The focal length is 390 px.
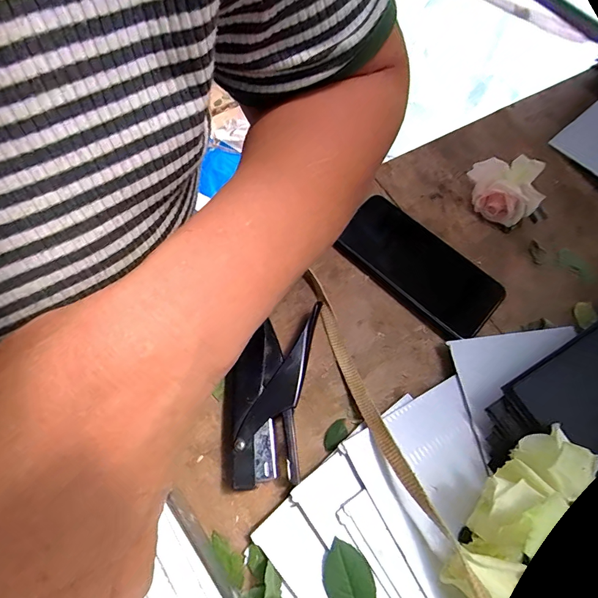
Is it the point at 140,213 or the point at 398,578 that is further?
the point at 398,578

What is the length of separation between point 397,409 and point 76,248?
0.841ft

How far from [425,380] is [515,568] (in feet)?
0.443

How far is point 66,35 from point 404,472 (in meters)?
0.285

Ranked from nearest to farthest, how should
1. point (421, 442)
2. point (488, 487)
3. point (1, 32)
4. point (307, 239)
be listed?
point (1, 32), point (307, 239), point (488, 487), point (421, 442)

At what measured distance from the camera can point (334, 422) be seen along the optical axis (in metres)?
0.311

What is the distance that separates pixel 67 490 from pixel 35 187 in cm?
9.4

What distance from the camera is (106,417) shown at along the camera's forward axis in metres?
0.117

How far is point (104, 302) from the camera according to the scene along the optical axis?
4.87 inches

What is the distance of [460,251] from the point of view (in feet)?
1.239

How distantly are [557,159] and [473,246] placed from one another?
152 mm

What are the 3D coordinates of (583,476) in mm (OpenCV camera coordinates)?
(177, 110, 241)

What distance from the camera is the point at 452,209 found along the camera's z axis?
40.0 cm

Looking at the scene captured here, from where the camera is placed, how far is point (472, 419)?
0.303m

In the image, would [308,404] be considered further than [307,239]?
Yes

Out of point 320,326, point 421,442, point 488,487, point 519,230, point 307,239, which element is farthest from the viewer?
point 519,230

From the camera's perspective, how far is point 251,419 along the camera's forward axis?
28.7 centimetres

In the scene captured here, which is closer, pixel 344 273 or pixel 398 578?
pixel 398 578

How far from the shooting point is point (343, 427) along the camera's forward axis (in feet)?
1.014

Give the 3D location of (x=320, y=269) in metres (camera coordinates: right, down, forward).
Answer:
(0.020, -0.027, 0.365)

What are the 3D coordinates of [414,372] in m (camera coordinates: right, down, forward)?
(0.099, 0.063, 0.332)

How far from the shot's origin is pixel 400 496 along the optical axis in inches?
10.96

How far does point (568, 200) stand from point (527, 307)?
157 mm
